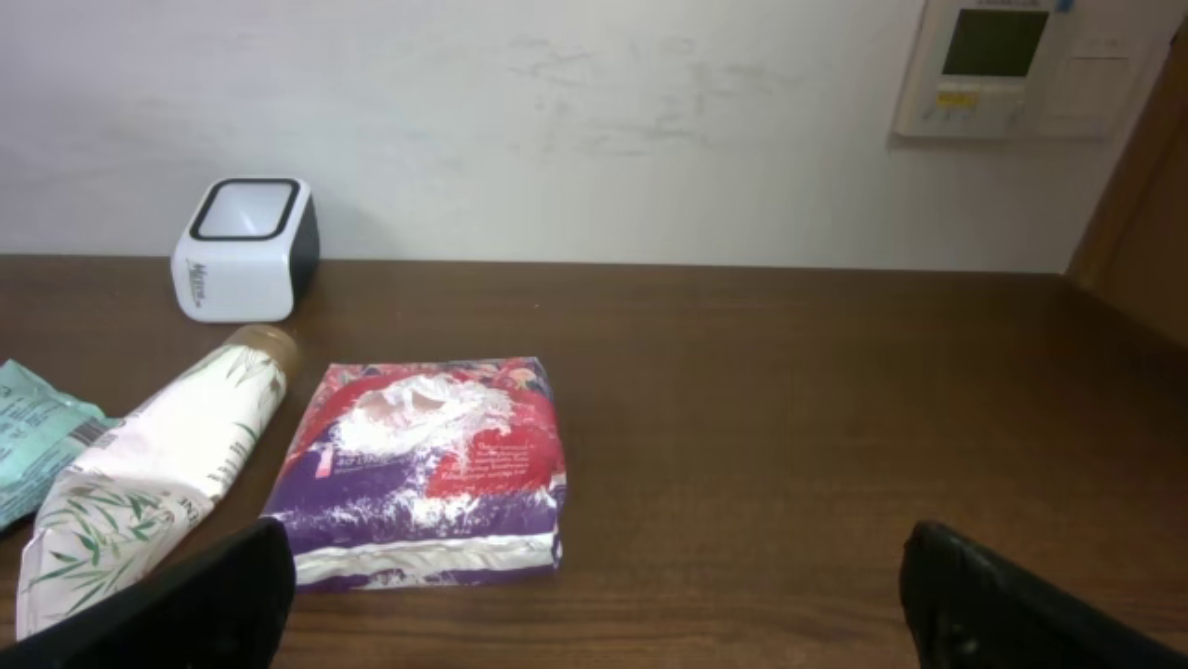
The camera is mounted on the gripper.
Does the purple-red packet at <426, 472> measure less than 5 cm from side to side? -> no
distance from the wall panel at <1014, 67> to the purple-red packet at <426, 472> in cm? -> ~62.5 cm
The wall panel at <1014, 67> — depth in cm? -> ~55.0 cm
